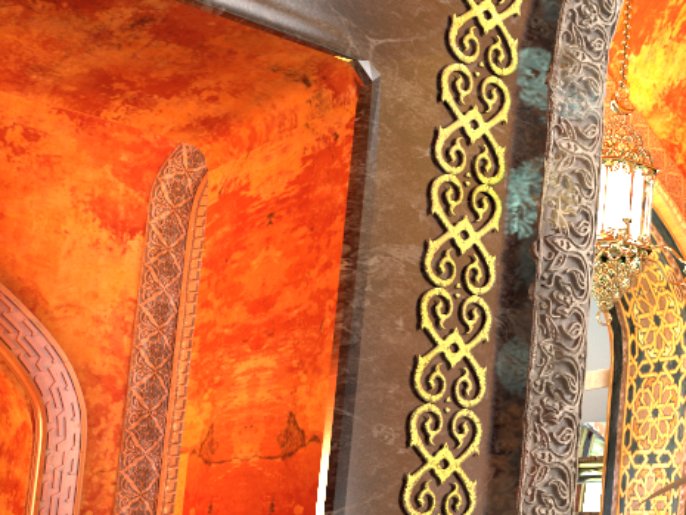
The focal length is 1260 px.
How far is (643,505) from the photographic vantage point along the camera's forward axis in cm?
885

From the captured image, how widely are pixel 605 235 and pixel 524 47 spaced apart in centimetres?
294

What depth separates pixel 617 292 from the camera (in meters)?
6.97

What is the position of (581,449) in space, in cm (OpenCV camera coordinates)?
(193, 158, 1051)

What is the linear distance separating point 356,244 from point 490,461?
0.75 meters

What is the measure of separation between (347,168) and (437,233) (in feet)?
1.02

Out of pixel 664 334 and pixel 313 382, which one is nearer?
pixel 313 382

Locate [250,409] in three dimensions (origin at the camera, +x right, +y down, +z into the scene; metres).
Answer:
(-0.28, 0.47, 4.13)

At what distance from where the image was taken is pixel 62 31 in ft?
13.0

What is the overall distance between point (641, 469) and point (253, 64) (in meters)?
5.87

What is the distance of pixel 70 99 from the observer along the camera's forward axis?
452cm

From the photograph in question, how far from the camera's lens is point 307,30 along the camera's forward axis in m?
3.78

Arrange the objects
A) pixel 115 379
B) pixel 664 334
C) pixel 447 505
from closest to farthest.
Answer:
pixel 447 505, pixel 115 379, pixel 664 334

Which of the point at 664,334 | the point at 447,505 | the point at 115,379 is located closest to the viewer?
the point at 447,505

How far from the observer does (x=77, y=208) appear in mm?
6763

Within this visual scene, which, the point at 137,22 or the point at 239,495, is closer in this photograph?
the point at 137,22

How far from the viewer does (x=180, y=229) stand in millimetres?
6954

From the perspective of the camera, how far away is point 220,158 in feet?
15.4

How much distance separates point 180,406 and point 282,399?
2.87 m

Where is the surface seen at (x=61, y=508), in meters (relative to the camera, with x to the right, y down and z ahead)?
(-1.28, 1.19, 6.43)

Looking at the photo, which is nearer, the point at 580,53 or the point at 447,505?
the point at 447,505

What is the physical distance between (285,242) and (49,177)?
113 inches

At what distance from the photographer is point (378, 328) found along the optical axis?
3723 millimetres
